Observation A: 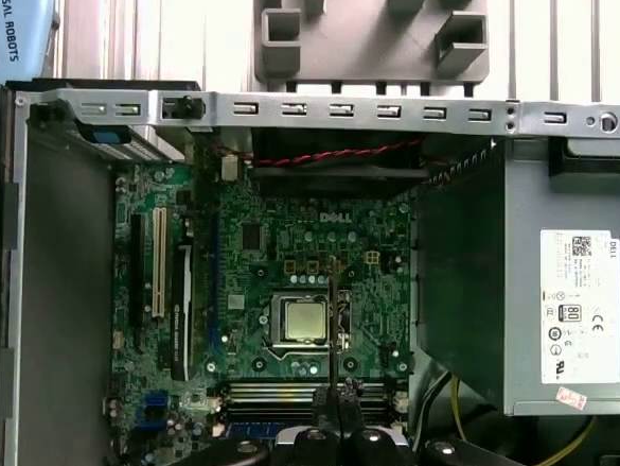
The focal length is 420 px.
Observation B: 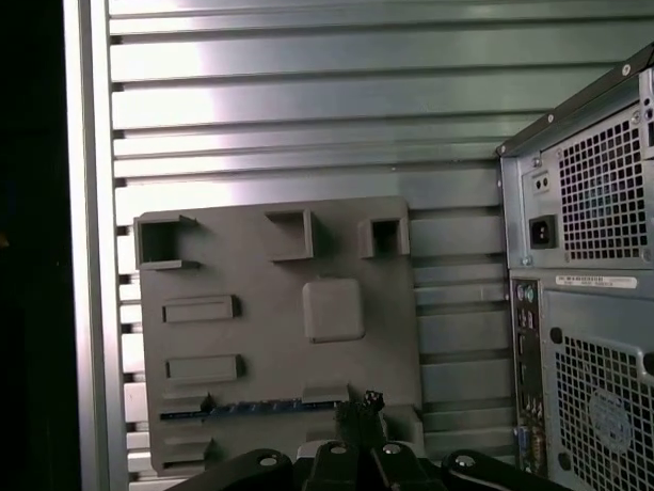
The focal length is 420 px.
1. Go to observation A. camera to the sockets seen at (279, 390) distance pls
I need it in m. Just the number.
0.340
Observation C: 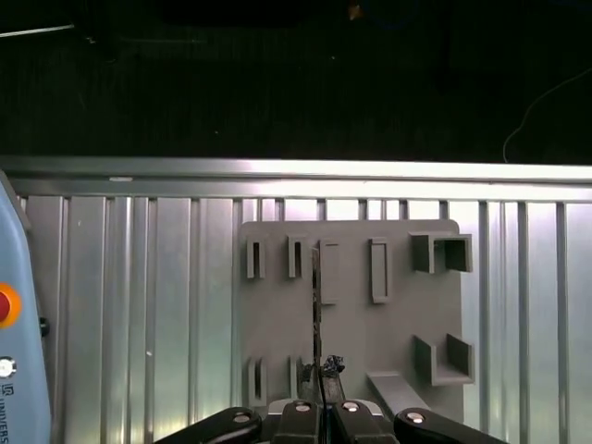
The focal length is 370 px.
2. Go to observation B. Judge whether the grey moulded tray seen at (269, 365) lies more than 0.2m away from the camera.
Yes
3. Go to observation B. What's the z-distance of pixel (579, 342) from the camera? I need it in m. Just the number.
0.250
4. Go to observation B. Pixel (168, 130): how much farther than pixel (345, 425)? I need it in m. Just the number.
0.207
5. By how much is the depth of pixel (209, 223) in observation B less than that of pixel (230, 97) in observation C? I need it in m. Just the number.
0.790
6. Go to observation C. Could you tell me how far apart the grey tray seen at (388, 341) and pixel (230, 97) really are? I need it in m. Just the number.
0.979
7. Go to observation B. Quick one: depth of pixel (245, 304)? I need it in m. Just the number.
0.335
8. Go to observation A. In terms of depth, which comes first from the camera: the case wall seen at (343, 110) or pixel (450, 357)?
case wall seen at (343, 110)
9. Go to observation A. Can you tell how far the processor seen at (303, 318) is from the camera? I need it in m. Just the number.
0.341
